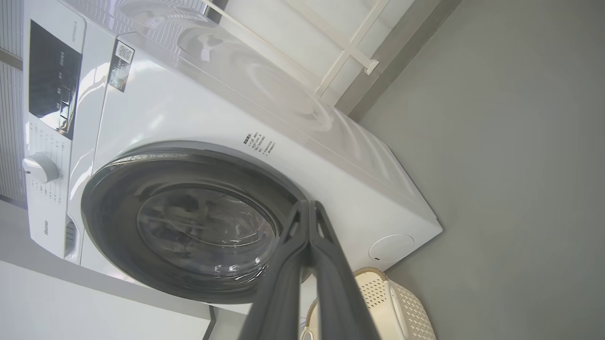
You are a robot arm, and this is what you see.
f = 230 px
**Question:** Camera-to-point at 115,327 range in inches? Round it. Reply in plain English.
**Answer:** About 58 inches.

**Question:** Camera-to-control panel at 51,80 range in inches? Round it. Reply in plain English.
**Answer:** About 12 inches.

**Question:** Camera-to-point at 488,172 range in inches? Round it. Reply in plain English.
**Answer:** About 20 inches.

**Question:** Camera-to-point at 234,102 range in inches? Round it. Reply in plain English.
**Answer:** About 14 inches.

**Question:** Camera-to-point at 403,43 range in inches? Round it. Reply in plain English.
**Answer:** About 39 inches.

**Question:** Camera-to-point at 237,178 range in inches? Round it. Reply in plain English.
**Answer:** About 15 inches.

